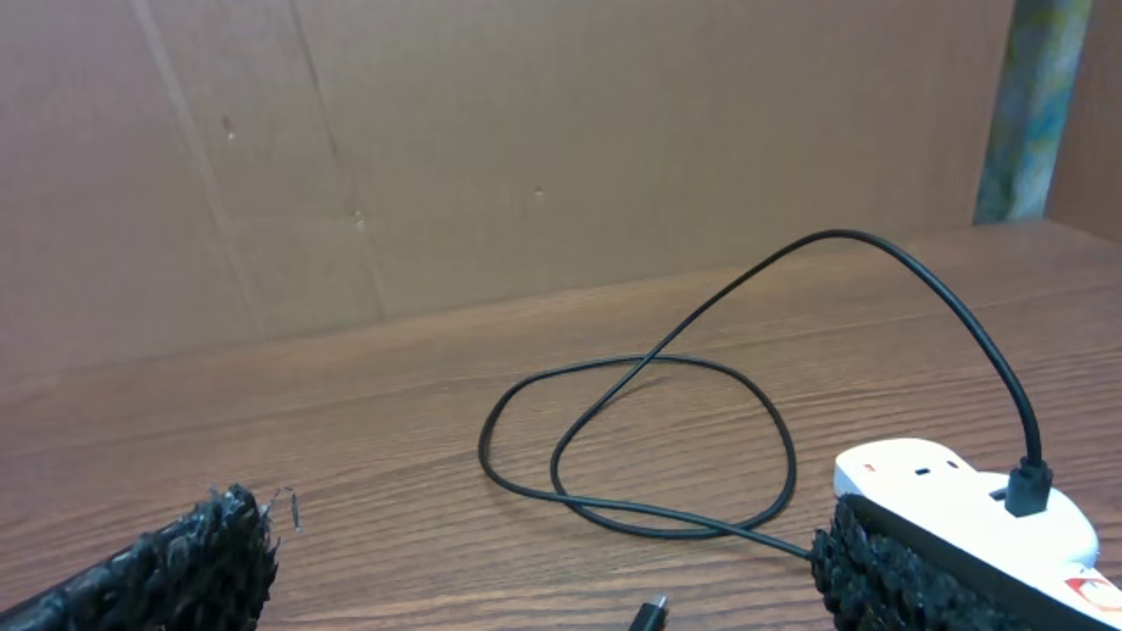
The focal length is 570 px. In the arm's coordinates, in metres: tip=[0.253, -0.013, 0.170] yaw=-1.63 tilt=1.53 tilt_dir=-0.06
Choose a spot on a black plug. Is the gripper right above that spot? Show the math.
Black plug: pixel (1029, 479)
Where the gripper would land: below the image
Error right in the image: about 0.119 m
Error up in the image: about 0.044 m
Image right, in the arm's axes = (cos(yaw), sin(yaw)) = (cos(-1.63), sin(-1.63)) = (-0.059, -0.998)
Image up, in the arm's axes = (-sin(yaw), cos(yaw)) = (0.998, -0.059)
Move = error right * image right + error up * image up = 0.119 * (-0.059, -0.998) + 0.044 * (0.998, -0.059) = (0.037, -0.121) m
New position = tip + move = (0.253, -0.013) + (0.037, -0.121) = (0.290, -0.134) m
Distance to move = sqrt(0.037^2 + (-0.121)^2) = 0.127 m
Lined up (within 0.02 m)? 0.127 >= 0.02, so no
